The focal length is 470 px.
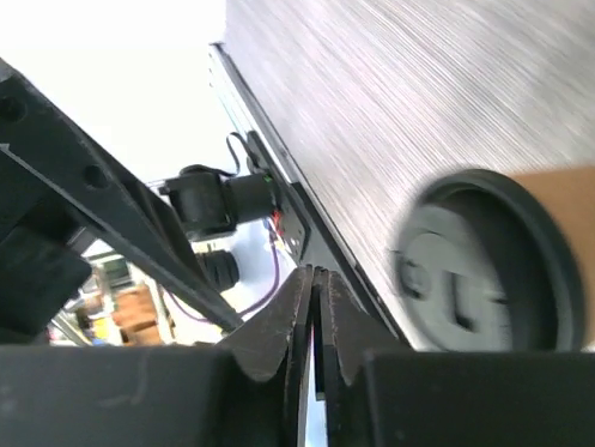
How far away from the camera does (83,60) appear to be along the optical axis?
715mm

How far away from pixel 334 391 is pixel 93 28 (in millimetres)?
744

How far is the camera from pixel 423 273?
181 mm

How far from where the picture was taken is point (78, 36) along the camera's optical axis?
68.5 cm

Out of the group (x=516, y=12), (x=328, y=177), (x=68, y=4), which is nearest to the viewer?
(x=516, y=12)

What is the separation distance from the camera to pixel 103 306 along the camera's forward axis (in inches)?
155.73

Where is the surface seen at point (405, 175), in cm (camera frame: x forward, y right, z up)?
(36.1, 8.4, 3.7)

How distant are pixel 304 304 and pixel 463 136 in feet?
0.72

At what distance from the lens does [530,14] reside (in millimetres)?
226

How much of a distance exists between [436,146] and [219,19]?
562mm

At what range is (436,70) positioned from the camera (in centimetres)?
29.8

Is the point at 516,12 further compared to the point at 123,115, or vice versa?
the point at 123,115

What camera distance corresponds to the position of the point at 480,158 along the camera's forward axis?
0.28 metres

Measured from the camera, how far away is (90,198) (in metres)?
0.17

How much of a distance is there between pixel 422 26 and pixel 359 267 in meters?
0.25

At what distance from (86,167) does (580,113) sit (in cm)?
21.5

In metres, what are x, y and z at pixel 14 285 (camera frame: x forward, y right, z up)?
(0.190, -0.111, -0.025)

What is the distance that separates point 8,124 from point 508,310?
0.17m

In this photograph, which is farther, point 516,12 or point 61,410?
point 516,12

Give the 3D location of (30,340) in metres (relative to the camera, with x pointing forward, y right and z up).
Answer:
(0.197, -0.109, -0.048)

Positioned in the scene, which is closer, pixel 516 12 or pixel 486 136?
pixel 516 12

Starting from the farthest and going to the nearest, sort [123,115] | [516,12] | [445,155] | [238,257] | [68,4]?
[238,257] → [123,115] → [68,4] → [445,155] → [516,12]

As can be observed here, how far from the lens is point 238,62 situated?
66.8cm
